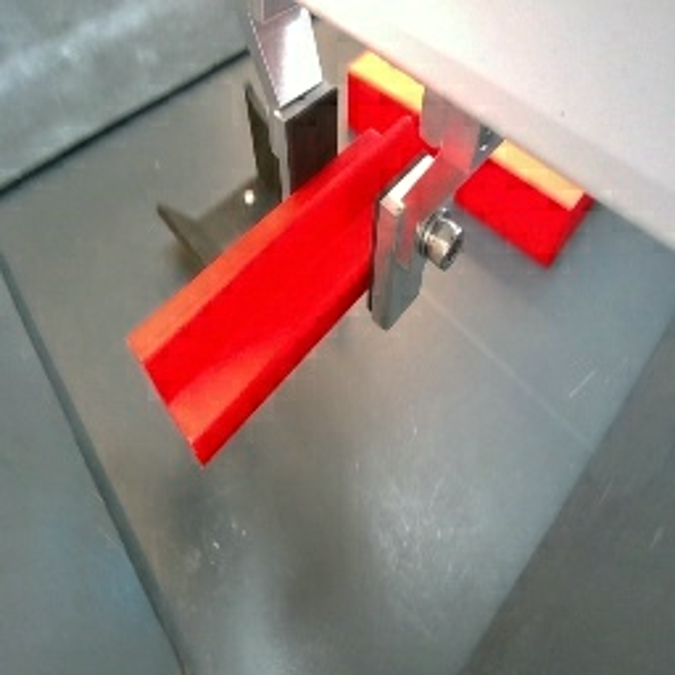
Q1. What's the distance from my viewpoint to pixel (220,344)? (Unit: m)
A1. Close to 0.117 m.

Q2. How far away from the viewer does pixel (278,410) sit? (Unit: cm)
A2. Roughly 29.0 cm.

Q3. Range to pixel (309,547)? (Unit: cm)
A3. Maybe 24.7 cm.

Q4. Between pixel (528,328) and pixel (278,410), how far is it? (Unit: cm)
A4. They're about 19.5 cm apart.

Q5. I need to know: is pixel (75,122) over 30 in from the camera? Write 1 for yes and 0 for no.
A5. 0

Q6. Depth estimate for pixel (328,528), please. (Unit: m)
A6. That's 0.251 m.

